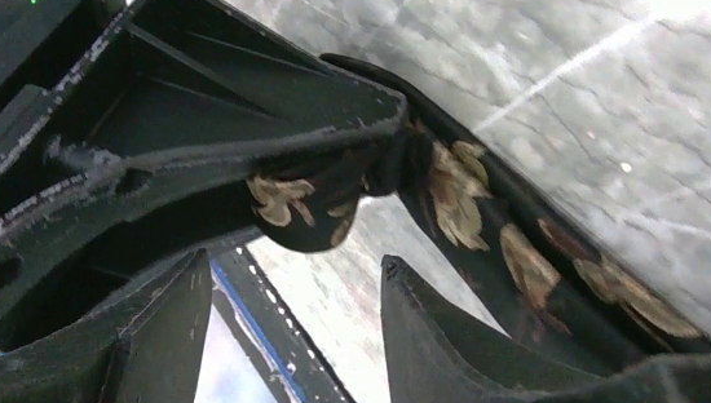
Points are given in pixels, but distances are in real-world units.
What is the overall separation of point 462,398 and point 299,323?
0.907 feet

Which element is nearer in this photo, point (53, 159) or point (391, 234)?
point (53, 159)

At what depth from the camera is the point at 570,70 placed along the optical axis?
12.7 cm

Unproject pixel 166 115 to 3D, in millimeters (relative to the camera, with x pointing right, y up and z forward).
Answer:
(-50, 23, 145)

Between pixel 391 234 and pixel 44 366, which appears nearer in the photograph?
pixel 44 366

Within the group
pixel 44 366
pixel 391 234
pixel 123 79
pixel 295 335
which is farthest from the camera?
pixel 295 335

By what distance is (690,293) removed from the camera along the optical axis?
0.418 feet

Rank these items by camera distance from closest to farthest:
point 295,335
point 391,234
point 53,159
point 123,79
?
1. point 53,159
2. point 123,79
3. point 391,234
4. point 295,335

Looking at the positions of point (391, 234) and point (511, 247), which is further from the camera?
point (391, 234)

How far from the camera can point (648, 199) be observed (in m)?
0.126

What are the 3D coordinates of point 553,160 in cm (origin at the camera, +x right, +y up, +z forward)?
(4.8, 1.0, 14.1)

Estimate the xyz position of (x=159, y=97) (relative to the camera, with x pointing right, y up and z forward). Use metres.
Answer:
(-0.053, 0.028, 0.148)

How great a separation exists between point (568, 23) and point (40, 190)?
123 mm

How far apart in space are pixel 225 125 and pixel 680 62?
10.2cm

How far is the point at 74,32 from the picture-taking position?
0.148 metres

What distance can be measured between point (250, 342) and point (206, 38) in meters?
0.292

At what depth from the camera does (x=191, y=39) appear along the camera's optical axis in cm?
16.1

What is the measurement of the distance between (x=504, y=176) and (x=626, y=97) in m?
0.038

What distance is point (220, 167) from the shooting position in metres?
0.137

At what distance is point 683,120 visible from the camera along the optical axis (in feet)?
0.371

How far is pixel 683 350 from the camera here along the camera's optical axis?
0.425 ft

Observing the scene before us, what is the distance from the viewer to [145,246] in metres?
0.166

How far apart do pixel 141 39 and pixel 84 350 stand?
9.2 cm
